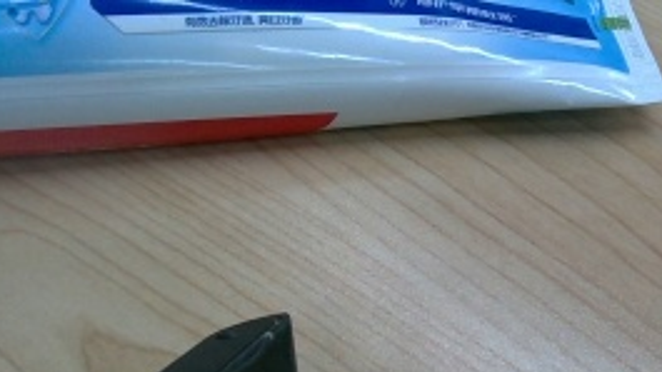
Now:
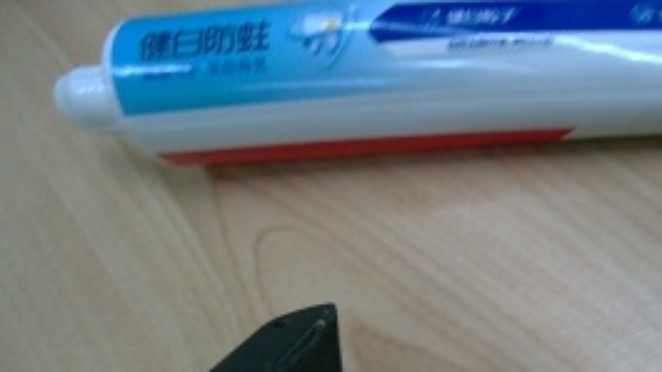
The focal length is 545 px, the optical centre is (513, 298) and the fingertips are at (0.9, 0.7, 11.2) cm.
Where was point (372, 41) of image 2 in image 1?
[95, 13]
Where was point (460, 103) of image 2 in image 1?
[206, 84]
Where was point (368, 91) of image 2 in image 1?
[97, 68]
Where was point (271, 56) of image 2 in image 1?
out of view
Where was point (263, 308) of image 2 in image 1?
out of view
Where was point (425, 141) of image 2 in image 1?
[177, 128]
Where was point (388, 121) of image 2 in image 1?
[126, 104]
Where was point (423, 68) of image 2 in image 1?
[158, 44]
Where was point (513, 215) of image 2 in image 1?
[280, 206]
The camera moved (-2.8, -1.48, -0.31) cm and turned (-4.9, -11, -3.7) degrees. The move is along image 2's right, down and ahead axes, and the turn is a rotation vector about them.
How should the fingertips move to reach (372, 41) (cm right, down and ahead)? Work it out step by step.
Same point in image 1: (95, 13)
Lens distortion: small
Corrected for the turn = (95, 13) rotated by (4.9, 11, 3.7) degrees = (245, -34)
Disparity in x = 245 − 372 = -127 px
Pixels from centre = 245 − 513 = -268 px
Depth = (focal length × move right − pixels from centre × move ahead) ÷ disparity = (545 × (-2.8) − (-268) × (-0.31)) ÷ (-127) = (-1526 − 83.08) ÷ (-127) = -1609.08 ÷ (-127) = 12.7 cm
Right of the camera = (x − centre x) × depth ÷ focal length = (372 − 513) × 12.7 ÷ 545 = -3.3 cm
Down from the camera = (y − centre y) × depth ÷ focal length = (41 − 298) × 12.7 ÷ 545 = -6.0 cm
Offset = (right, down, depth) − fingertips = (-3.3, -6.0, 12.7) − (0.9, 0.7, 11.2) = (-4.2, -6.7, 1.5) cm
Would closing now pinch that exact spot? no
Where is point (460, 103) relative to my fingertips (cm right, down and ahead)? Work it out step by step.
Same point in image 1: (206, 84)
Lens distortion: small
Corrected for the turn = (206, 84) rotated by (4.9, 11, 3.7) degrees = (338, 33)
Disparity in x = 338 − 460 = -122 px
Pixels from centre = 338 − 513 = -175 px
Depth = (focal length × move right − pixels from centre × move ahead) ÷ disparity = (545 × (-2.8) − (-175) × (-0.31)) ÷ (-122) = (-1526 − 54.25) ÷ (-122) = -1580.25 ÷ (-122) = 13.0 cm
Right of the camera = (x − centre x) × depth ÷ focal length = (460 − 513) × 13.0 ÷ 545 = -1.3 cm
Down from the camera = (y − centre y) × depth ÷ focal length = (103 − 298) × 13.0 ÷ 545 = -4.7 cm
Offset = (right, down, depth) − fingertips = (-1.3, -4.7, 13.0) − (0.9, 0.7, 11.2) = (-2.2, -5.4, 1.8) cm
Would closing now pinch that exact spot? no
